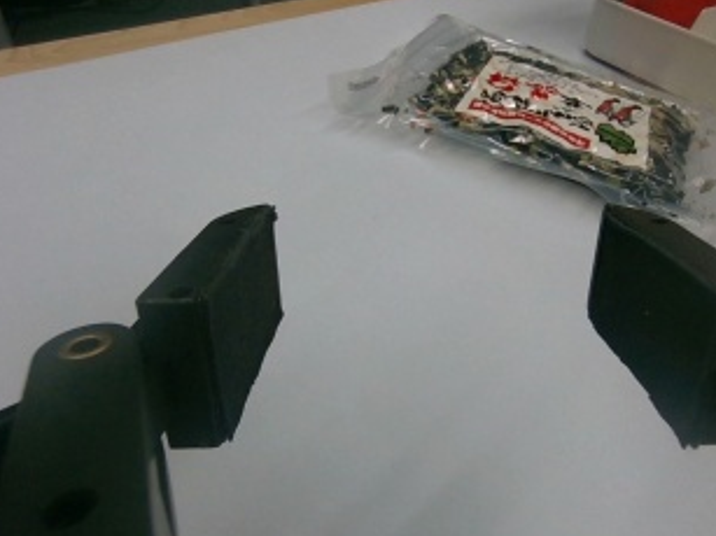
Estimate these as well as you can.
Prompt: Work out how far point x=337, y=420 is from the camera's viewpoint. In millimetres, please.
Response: Point x=337, y=420 is at a depth of 181 mm.

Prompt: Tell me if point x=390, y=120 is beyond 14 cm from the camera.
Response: yes

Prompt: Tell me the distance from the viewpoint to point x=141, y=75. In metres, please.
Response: The distance from the camera to point x=141, y=75 is 0.329 m.

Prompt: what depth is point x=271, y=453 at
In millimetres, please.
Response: Relative to the camera, point x=271, y=453 sits at a depth of 172 mm.

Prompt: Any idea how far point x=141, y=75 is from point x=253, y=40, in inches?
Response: As the crow flies, point x=141, y=75 to point x=253, y=40 is 3.5 in.

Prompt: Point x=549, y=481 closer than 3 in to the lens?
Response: no

